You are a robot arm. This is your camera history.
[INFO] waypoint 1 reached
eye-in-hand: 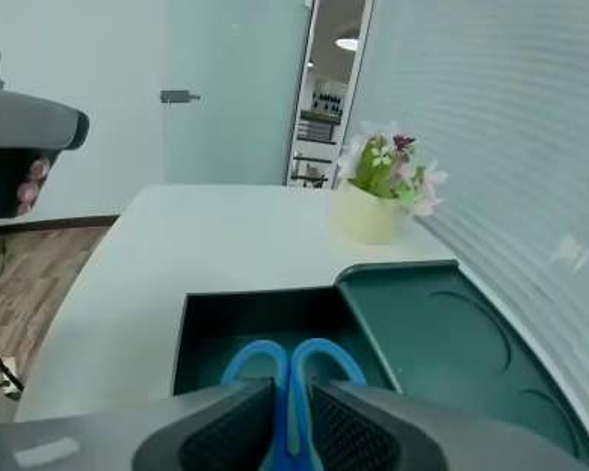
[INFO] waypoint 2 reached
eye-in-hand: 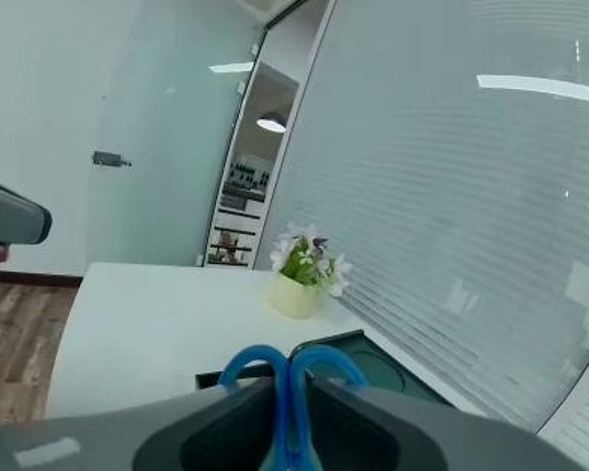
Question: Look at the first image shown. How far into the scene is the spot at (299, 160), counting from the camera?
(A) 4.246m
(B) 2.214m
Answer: B

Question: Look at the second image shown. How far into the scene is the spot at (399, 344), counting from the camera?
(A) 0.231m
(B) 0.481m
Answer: B

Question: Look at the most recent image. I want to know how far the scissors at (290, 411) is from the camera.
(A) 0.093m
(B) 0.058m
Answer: A

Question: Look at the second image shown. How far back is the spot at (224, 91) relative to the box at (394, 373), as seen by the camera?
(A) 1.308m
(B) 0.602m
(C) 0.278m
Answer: A

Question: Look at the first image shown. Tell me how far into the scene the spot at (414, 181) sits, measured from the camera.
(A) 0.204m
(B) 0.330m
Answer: B

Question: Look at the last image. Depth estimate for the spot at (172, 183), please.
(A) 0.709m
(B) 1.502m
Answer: B

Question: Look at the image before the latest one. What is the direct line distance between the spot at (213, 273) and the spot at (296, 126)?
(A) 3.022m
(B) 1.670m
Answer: B

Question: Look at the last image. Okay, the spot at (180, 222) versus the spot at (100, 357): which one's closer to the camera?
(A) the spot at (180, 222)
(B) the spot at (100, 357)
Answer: B

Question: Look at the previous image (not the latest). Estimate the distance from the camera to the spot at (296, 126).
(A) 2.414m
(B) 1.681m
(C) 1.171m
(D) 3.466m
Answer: B

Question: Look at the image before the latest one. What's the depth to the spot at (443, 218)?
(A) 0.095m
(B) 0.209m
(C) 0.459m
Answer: C

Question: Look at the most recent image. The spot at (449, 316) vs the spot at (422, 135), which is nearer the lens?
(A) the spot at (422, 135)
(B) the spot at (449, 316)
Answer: B

